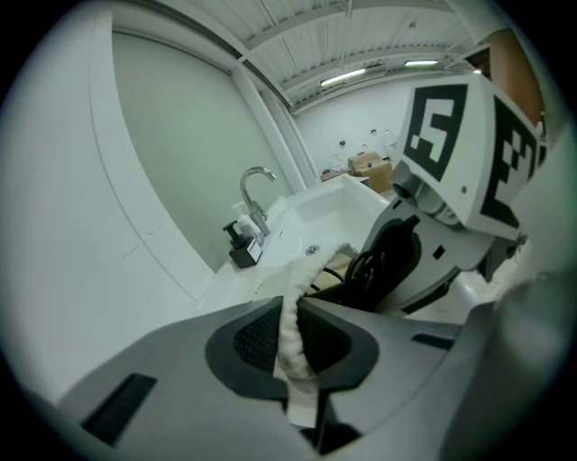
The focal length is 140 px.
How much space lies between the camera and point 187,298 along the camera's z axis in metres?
0.268

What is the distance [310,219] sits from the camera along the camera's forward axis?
0.800 m

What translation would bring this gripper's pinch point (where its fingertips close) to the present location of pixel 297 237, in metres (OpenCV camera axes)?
(0.040, -0.016, 0.562)

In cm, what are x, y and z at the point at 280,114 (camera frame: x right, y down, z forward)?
(-14.0, -213.2, 206.7)

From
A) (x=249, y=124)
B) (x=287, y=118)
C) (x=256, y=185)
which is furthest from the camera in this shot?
(x=287, y=118)

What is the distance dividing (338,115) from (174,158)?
4.378 metres

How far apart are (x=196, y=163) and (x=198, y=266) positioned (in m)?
0.517

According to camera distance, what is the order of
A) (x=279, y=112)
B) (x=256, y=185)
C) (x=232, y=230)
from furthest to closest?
(x=279, y=112) → (x=256, y=185) → (x=232, y=230)

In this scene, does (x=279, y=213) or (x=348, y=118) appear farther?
(x=348, y=118)

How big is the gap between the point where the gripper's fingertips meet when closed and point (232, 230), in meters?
0.324

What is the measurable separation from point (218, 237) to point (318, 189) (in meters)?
0.654

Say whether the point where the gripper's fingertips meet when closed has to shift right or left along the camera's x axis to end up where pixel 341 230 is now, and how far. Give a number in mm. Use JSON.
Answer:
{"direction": "right", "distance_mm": 242}

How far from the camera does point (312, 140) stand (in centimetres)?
352.6

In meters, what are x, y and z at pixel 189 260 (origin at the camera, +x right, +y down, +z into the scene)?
(-0.259, 0.082, 0.307)

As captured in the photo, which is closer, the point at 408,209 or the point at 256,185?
the point at 408,209

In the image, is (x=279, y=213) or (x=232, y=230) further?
(x=279, y=213)

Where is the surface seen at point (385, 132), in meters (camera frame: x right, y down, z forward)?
(2.822, -2.832, 2.950)

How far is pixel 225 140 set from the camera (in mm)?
800

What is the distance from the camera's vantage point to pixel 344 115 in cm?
301.7

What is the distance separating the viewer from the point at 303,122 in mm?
3338

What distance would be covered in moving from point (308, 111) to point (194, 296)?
4.686 m

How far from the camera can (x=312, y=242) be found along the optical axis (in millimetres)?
645

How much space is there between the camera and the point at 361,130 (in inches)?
122.26

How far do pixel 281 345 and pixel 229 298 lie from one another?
29.2cm

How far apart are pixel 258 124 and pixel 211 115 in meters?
0.932

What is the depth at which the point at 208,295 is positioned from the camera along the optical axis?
308 millimetres

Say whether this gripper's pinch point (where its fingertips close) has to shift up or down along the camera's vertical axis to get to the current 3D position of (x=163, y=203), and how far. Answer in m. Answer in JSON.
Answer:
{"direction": "up", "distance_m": 0.150}
